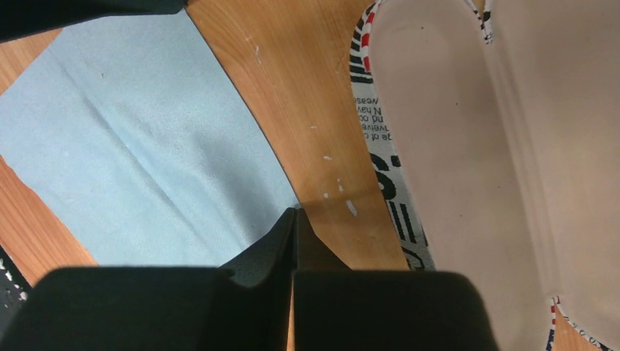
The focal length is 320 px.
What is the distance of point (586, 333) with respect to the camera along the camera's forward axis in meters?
0.15

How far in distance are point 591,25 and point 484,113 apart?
0.04 m

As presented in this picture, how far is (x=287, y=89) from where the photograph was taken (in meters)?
0.13

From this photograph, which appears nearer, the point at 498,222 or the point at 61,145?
the point at 498,222

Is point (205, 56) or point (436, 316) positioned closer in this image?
point (436, 316)

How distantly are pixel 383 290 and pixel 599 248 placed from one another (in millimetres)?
157

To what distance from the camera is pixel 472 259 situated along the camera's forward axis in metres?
0.14

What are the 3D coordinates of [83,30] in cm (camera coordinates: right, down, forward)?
(-10.0, -6.4, 13.9)

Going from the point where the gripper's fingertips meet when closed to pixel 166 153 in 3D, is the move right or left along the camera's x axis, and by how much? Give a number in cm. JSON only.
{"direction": "left", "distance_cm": 6.3}

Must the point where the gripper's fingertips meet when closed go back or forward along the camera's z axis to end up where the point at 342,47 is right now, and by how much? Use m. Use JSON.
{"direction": "back", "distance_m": 0.024}

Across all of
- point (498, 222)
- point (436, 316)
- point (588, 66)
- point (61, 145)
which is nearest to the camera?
point (436, 316)

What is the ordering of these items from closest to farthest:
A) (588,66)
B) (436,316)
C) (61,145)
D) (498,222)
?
(436,316)
(588,66)
(498,222)
(61,145)

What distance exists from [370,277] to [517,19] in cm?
12.5

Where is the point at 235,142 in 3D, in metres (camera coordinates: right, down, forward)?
(-0.033, -0.014, 0.145)

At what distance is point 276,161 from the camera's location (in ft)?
0.48

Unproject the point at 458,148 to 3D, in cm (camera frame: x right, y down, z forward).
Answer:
(6.3, -1.1, 13.0)

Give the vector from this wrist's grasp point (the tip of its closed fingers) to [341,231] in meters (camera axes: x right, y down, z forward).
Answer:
(0.022, 0.008, 0.003)

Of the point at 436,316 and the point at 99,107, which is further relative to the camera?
the point at 99,107

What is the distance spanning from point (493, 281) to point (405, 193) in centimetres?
9.4

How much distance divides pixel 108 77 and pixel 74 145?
0.04 meters

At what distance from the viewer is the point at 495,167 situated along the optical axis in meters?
0.13

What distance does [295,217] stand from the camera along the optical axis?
0.424ft

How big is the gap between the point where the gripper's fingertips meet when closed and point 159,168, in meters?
0.07

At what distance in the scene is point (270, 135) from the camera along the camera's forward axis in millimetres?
142

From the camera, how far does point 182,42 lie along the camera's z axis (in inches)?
5.29

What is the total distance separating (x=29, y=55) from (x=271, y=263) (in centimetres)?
16.0

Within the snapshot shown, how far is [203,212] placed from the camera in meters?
0.16
